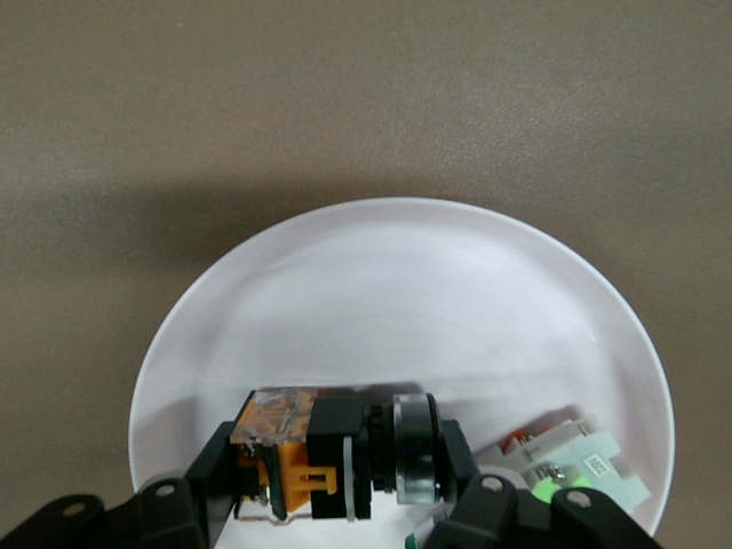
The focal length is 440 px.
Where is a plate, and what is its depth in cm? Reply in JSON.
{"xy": [451, 300], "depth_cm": 15.3}
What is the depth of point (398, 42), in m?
0.14
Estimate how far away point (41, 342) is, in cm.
16.4
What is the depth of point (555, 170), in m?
0.15
